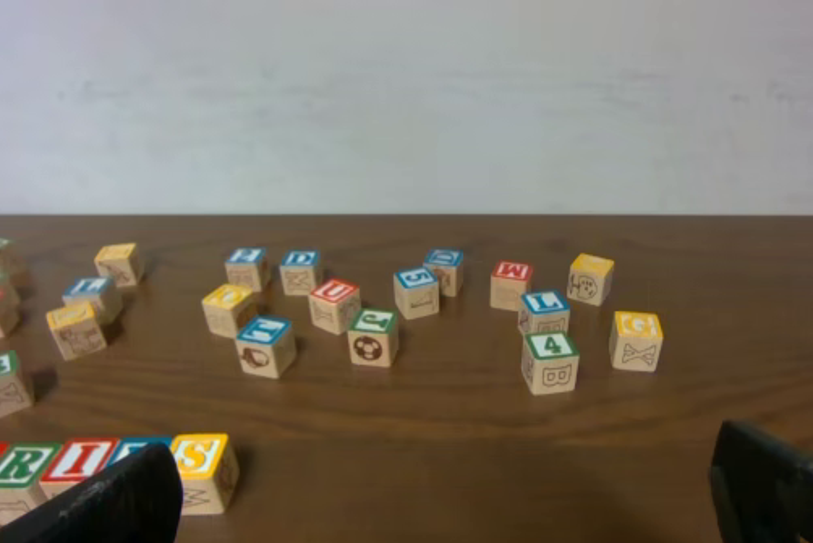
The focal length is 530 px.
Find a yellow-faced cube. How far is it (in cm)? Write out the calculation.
Position in the image: (230, 308)
Endpoints: (208, 329), (248, 288)
Span in the image = √((248 - 208)² + (329 - 288)²) = 57 px
Real span ≈ 4.5 cm
Distance = focal length × real span / span in the image = 530 × 4.5 / 57 = 41.8 cm
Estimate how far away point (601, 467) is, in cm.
30.2
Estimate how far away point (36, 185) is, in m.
0.636
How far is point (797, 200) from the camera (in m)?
0.597
